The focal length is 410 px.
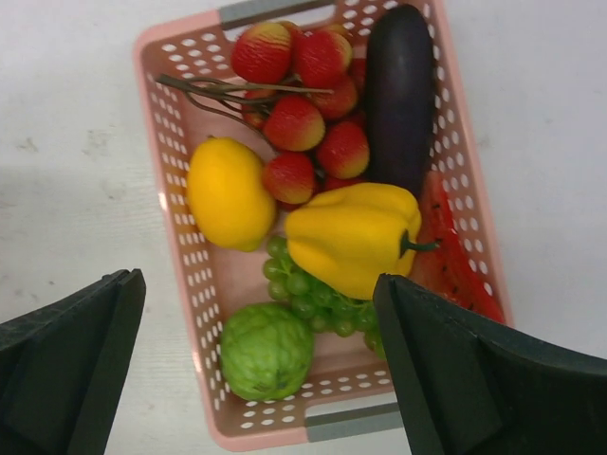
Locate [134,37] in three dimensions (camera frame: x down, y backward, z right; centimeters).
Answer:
(-17.1, -35.6, -15.2)

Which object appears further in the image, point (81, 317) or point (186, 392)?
point (186, 392)

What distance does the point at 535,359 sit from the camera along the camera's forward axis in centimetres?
7.3

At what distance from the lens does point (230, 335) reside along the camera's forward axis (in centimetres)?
29.5

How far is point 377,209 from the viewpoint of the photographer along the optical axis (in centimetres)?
26.5

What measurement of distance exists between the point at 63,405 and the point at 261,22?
274 millimetres

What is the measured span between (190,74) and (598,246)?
366 mm

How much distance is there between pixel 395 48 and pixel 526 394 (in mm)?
260

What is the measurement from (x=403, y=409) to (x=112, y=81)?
36.0cm

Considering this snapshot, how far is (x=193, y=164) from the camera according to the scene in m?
0.299

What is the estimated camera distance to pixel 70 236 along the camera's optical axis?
0.355m

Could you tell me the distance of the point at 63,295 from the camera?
355mm

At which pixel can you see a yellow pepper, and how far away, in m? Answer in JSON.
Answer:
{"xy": [350, 237], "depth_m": 0.260}

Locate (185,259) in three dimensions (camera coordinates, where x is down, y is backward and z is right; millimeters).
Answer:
(22, -286, -84)

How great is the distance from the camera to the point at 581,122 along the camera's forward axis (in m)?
0.359

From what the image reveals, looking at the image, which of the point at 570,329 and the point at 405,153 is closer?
the point at 405,153

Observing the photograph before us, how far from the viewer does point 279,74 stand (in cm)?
26.3

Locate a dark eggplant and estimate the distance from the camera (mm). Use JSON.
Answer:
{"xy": [397, 85], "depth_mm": 284}

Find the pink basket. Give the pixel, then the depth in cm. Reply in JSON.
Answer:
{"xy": [174, 152], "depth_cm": 30.9}

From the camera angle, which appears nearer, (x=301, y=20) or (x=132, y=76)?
(x=301, y=20)

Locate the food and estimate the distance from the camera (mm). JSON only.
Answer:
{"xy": [293, 123], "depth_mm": 272}
